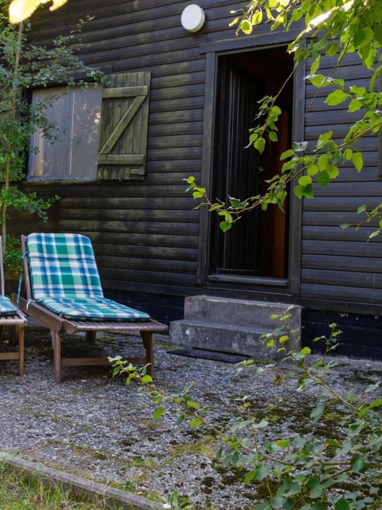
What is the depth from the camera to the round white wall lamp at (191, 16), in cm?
589.1
